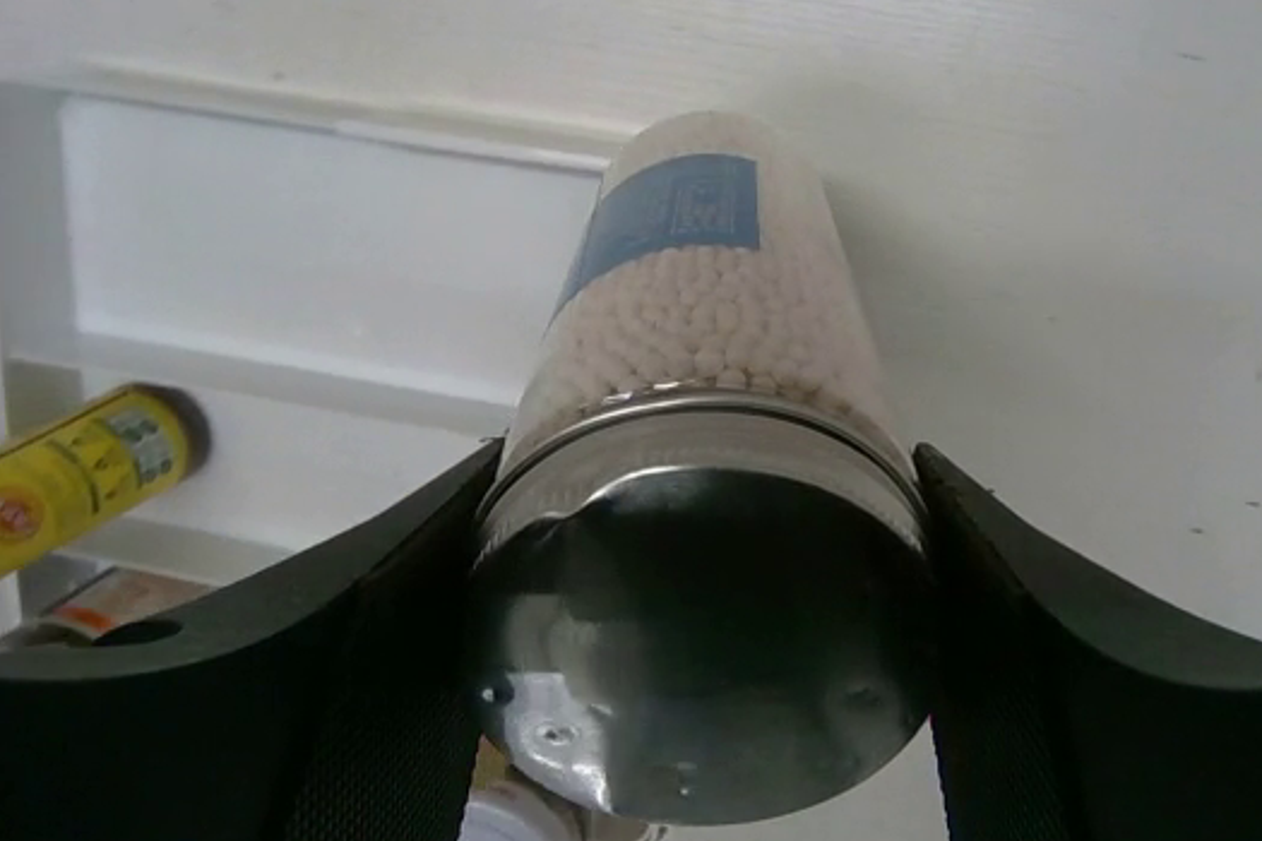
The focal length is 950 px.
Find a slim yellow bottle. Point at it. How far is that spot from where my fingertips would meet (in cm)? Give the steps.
Where the fingertips would meet: at (715, 458), depth ≈ 14.9 cm
Slim yellow bottle: at (138, 440), depth ≈ 34.2 cm
Ahead = object depth - fingertip depth = 34.2 - 14.9 = 19.3 cm
Right of the fingertips ≈ -22.0 cm
Down from the fingertips ≈ 1.6 cm
Straight-line distance = √(ahead² + right² + down²) = √(19.3² + (-22.0)² + 1.6²) = 29.3 cm
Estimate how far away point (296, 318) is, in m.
0.359
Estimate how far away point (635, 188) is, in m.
0.183
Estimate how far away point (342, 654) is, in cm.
8.3
